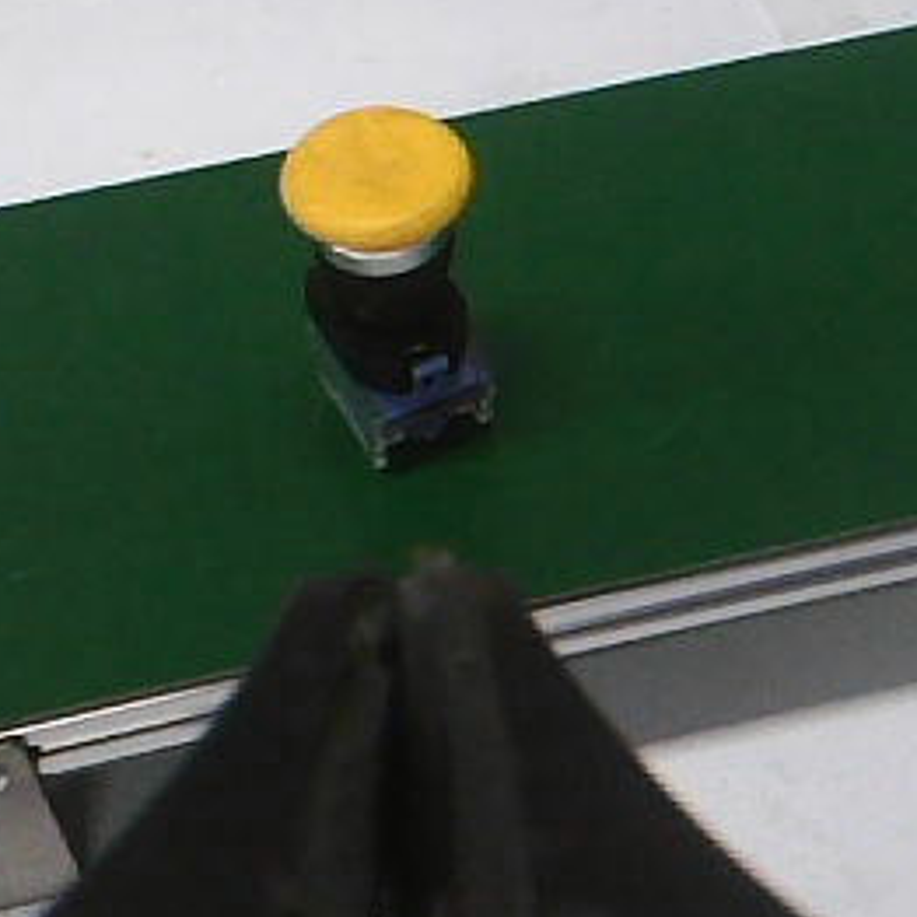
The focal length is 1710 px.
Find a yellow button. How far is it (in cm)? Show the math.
Pixel: (379, 180)
Endpoints: (281, 178), (474, 178)
Size in the image = 474 - 281 = 193 px
Physical size ≈ 3.7 cm
Distance = focal length · physical size / size in the image = 1710 · 3.7 / 193 = 32.8 cm
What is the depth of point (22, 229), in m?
0.43
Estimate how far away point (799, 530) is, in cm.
35.9
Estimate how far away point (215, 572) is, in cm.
36.2
